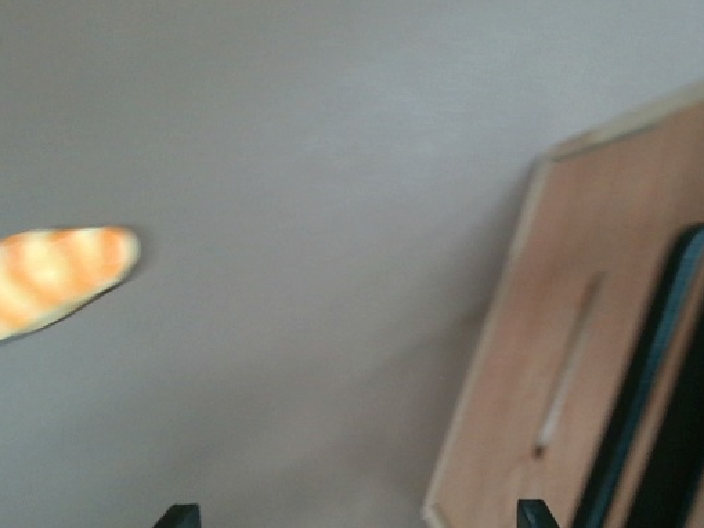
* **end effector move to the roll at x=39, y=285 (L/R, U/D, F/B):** 23.2 cm left, 3.7 cm up, 21.4 cm forward
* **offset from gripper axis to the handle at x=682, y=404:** 12.6 cm right, 0.8 cm up
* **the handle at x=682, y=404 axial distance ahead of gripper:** 5.0 cm
